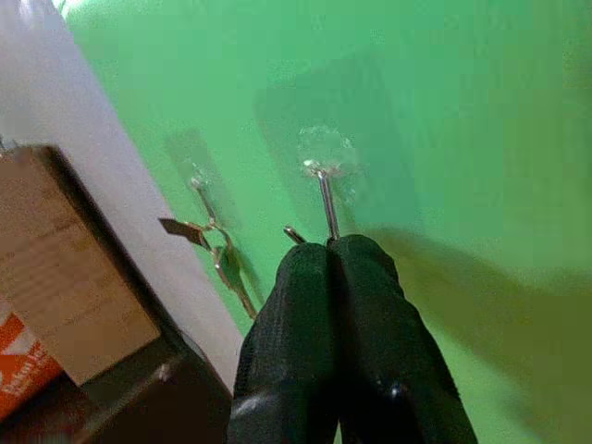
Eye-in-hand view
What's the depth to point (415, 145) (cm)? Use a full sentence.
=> The scene depth at point (415, 145) is 8.2 cm.
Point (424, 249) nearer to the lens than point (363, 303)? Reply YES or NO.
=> NO
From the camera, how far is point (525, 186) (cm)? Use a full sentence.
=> The estimated depth of point (525, 186) from the camera is 6.9 cm.
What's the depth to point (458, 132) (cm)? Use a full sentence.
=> Point (458, 132) lies at roughly 7.3 cm from the camera.
